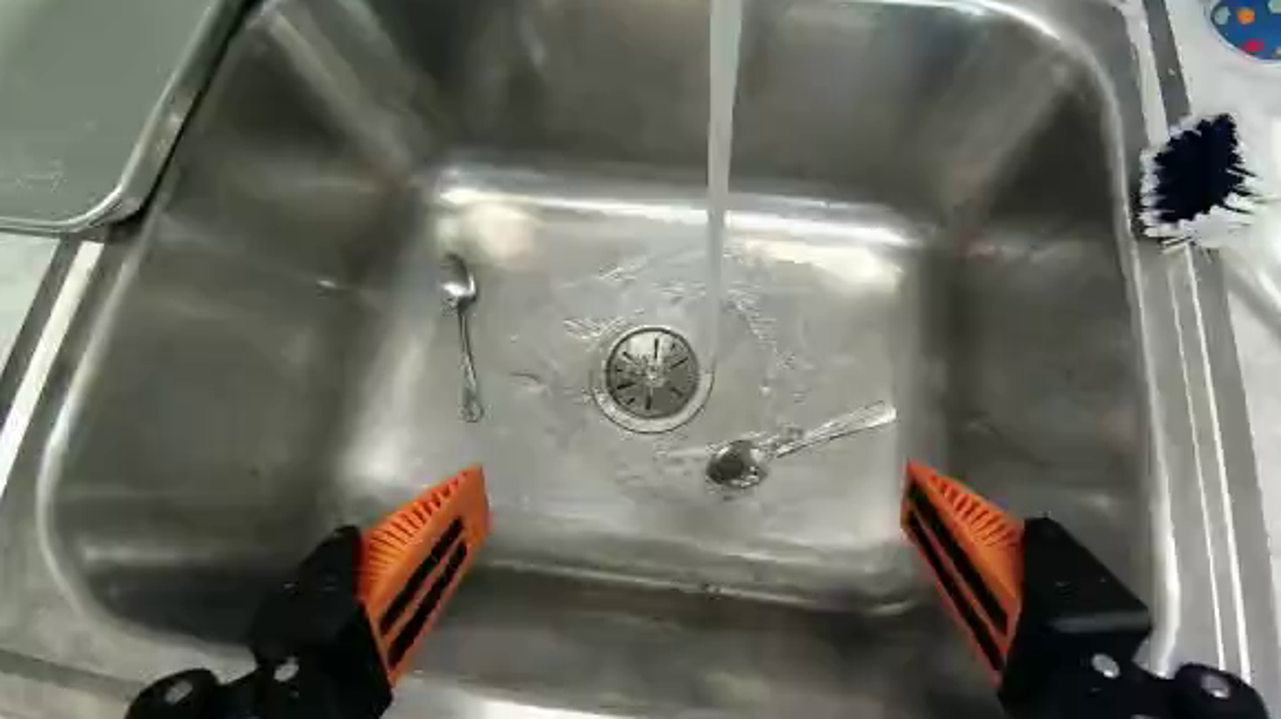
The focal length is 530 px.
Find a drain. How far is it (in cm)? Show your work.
Location: (649, 388)
Endpoints: (595, 397), (698, 363)
Apparent span = sqrt((698 - 595)^2 + (397 - 363)^2) = 108 px
Actual span ≈ 9.9 cm
Distance from the camera = focal length * actual span / apparent span = 530 * 9.9 / 108 = 48.6 cm
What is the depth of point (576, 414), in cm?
48.1
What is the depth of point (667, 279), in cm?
50.1
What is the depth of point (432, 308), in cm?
49.2
